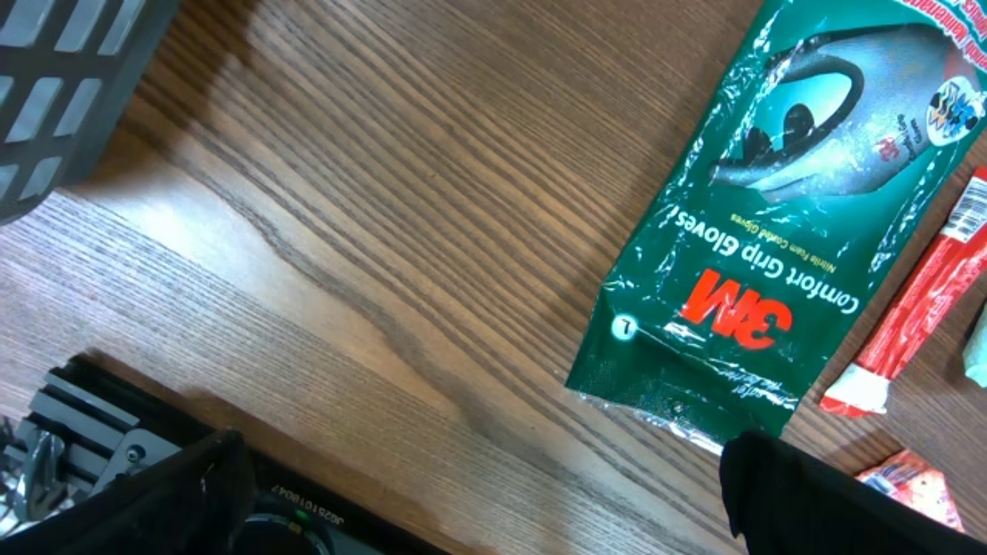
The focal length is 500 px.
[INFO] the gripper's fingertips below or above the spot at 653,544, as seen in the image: above
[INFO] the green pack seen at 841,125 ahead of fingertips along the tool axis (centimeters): 17
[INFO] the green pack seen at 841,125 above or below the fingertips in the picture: above
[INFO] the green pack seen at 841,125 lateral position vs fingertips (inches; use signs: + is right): +7
